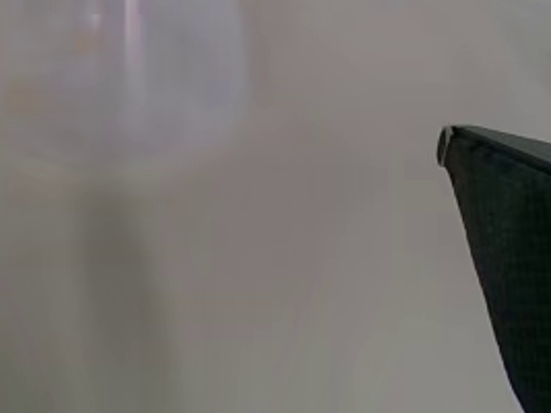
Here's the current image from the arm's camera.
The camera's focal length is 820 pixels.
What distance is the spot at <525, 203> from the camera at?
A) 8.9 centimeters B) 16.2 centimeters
A
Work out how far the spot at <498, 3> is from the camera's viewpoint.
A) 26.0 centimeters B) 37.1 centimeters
B
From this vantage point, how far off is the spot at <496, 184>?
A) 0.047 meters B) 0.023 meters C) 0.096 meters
C
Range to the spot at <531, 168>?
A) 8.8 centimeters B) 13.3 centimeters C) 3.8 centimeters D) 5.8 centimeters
A
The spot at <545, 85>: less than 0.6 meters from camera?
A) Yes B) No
A
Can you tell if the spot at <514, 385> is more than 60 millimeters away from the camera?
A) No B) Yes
B
